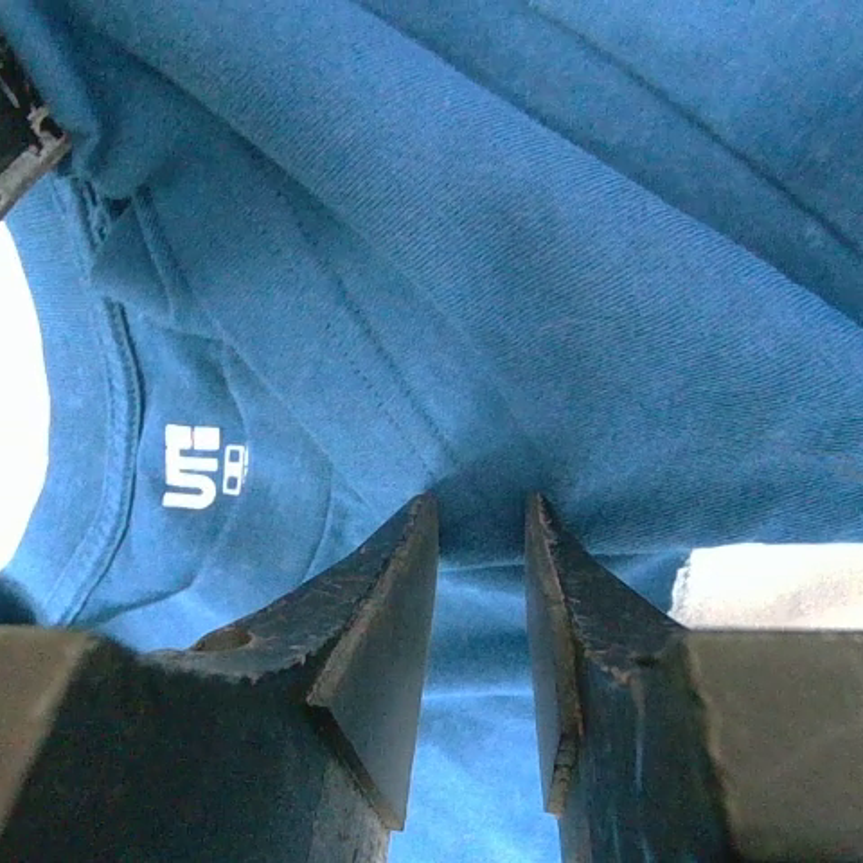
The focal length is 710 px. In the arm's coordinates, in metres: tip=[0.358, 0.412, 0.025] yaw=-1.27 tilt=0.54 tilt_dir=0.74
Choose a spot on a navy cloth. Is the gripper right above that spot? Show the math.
Navy cloth: pixel (702, 270)
Going straight down, the gripper lands at: (478, 515)
Gap right in the picture ≈ 0.041 m
Gap up in the picture ≈ 0.053 m
Picture right, in the arm's axes = (cos(yaw), sin(yaw)) = (cos(-1.27), sin(-1.27)) = (0.296, -0.955)
Picture up, in the arm's axes = (-sin(yaw), cos(yaw)) = (0.955, 0.296)
Move = gap right × picture right + gap up × picture up = 0.041 × (0.296, -0.955) + 0.053 × (0.955, 0.296) = (0.063, -0.023) m
New position = tip + move = (0.358, 0.412) + (0.063, -0.023) = (0.421, 0.389) m
Length of the move = √(0.063² + (-0.023)²) = 0.067 m
Lined up (within 0.02 m)? 0.067 ≥ 0.02, so no
